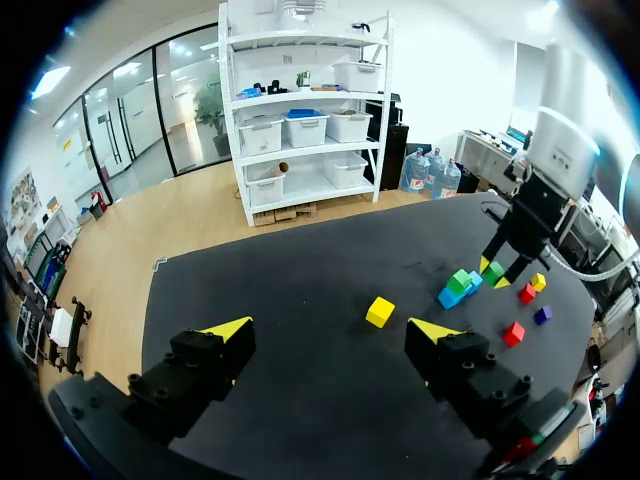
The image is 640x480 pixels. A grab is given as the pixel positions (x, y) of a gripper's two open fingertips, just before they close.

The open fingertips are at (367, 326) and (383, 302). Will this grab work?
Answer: Yes

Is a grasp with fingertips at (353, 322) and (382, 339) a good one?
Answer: No

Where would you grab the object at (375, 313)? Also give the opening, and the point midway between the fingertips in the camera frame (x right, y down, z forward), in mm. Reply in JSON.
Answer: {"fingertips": [[364, 307], [392, 323]], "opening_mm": 52, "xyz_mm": [76, 109, 305]}

